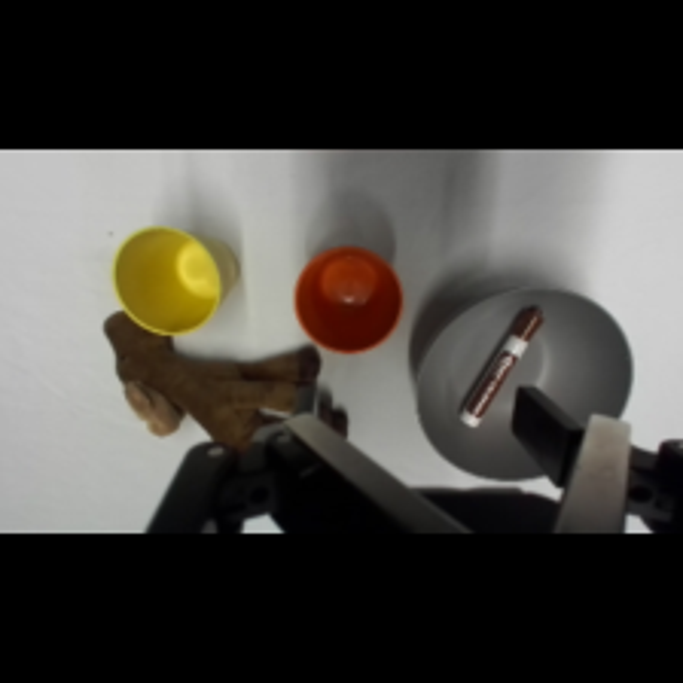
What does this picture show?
A robot gripper is above a white surface holding two brightly coloured cups, a brown plush-looking object, and a grey bowl with a marker in it.
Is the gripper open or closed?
It is open.
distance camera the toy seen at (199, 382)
0.323 m
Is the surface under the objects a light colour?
Yes, it is white.
